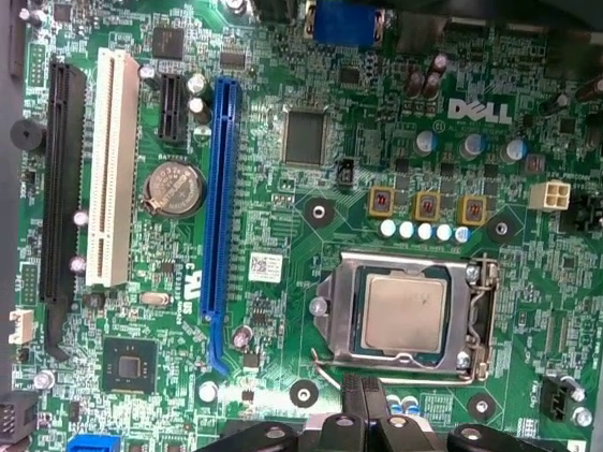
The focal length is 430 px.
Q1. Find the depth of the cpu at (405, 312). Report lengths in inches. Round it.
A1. Maybe 7 in.

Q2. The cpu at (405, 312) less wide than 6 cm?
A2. Yes

